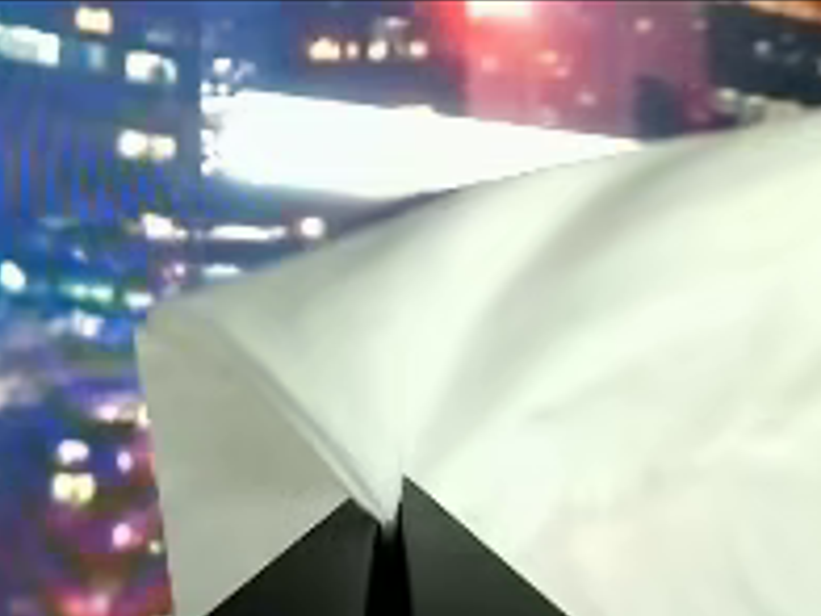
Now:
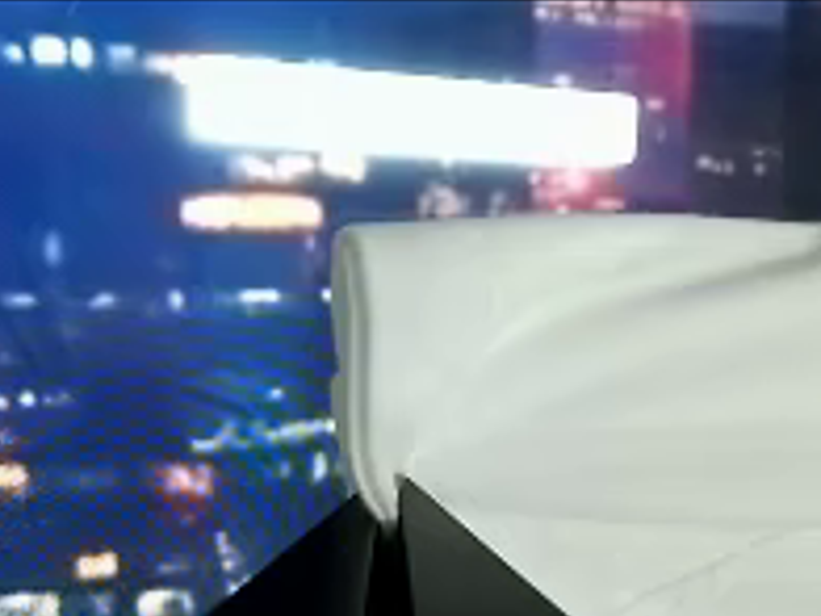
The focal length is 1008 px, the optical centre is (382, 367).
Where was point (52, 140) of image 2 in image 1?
out of view
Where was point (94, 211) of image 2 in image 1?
out of view
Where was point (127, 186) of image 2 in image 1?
out of view
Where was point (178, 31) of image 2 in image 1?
out of view
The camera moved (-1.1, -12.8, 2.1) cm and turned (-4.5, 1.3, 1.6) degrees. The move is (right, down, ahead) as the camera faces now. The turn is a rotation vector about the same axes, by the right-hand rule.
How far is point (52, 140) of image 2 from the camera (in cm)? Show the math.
In image 1: out of view, so can't triangulate
Depth ≈ 16.3 cm
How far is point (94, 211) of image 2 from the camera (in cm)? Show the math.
In image 1: out of view, so can't triangulate
Depth ≈ 16.7 cm
